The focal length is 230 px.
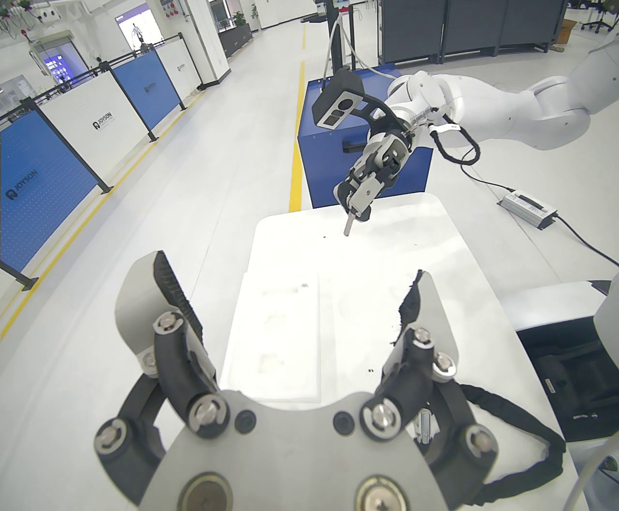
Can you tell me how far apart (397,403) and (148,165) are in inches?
151.93

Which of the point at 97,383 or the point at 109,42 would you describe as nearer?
the point at 97,383

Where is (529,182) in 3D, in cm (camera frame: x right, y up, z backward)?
(156.4, 51.8, -144.6)

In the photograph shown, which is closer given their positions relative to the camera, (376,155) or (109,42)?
(376,155)

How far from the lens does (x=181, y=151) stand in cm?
307.1

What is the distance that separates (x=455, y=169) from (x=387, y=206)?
140.8 centimetres

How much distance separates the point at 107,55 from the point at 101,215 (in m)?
3.96

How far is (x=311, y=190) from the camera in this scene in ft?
2.72

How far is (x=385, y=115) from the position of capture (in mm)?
315

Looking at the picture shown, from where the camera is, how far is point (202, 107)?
14.085 feet

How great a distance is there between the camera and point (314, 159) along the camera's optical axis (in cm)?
74.3

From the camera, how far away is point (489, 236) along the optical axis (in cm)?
126.8

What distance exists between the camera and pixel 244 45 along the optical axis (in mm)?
6068

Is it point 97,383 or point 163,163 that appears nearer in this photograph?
point 97,383

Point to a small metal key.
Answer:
[348,223]

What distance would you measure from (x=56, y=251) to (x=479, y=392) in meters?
3.33

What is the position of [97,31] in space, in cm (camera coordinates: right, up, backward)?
(-367.6, 421.3, -372.1)

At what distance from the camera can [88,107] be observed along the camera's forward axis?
2.63m
